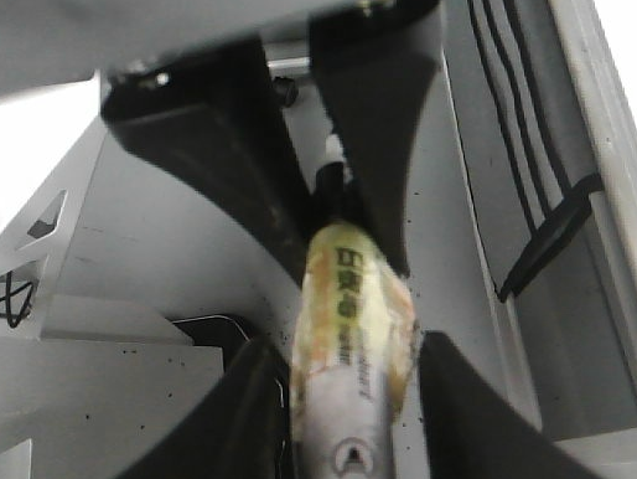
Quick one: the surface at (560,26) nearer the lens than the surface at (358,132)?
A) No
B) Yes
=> A
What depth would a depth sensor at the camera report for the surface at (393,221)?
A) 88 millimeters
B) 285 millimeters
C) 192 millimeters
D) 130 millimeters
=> D
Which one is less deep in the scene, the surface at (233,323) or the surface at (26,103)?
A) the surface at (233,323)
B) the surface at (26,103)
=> B
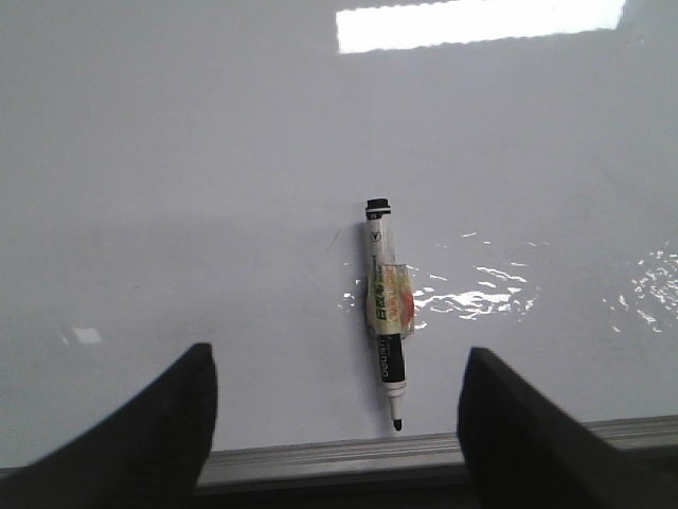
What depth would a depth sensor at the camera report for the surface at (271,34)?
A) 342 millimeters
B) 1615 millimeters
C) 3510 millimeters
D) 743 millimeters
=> A
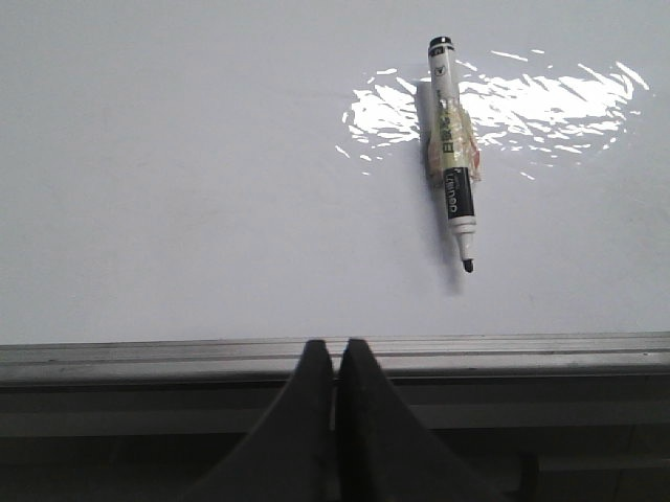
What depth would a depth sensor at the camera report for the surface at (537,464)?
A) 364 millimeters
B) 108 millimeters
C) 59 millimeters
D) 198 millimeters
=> A
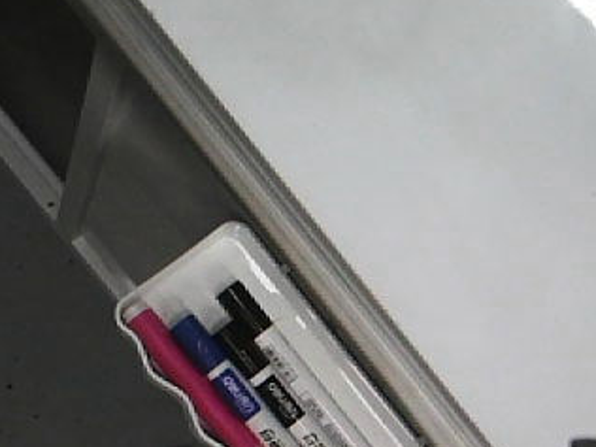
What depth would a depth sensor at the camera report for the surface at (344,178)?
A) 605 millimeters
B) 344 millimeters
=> B
